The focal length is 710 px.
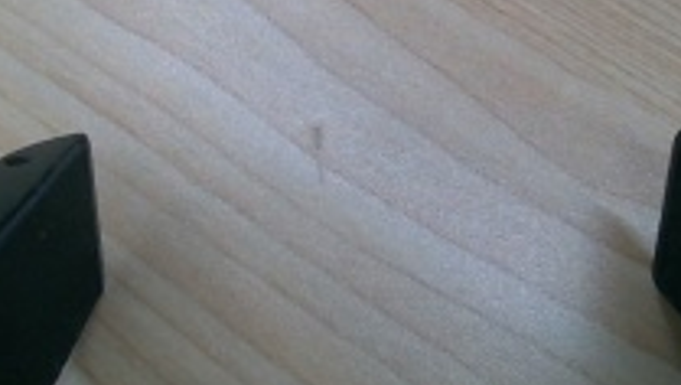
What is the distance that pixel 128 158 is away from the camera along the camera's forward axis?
0.11 meters

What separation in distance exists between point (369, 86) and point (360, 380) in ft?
0.15

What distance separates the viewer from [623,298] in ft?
0.34

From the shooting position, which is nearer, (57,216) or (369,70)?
(57,216)

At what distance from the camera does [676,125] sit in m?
0.12

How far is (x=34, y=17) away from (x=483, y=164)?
3.18 inches

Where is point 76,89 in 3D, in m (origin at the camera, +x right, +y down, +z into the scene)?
(-0.044, -0.017, 0.114)

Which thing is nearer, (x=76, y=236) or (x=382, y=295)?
(x=76, y=236)

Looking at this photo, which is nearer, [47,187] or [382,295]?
[47,187]

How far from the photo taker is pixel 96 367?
9.8cm

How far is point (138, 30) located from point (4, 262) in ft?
0.21

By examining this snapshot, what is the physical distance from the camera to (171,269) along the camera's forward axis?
0.10 m

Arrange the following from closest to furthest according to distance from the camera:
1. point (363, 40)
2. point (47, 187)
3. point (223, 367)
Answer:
point (47, 187), point (223, 367), point (363, 40)

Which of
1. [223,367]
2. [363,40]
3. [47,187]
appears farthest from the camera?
[363,40]

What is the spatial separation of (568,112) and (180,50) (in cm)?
6.5

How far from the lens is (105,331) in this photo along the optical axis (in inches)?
3.92

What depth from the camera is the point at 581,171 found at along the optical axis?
0.367 ft

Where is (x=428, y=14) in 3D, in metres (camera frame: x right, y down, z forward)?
(0.015, -0.031, 0.123)

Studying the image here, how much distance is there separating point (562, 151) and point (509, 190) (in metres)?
0.01

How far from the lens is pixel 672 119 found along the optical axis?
116 millimetres

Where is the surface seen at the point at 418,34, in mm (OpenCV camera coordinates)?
(13, -27, 121)

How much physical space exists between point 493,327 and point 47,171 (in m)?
0.06

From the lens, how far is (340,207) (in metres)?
0.11
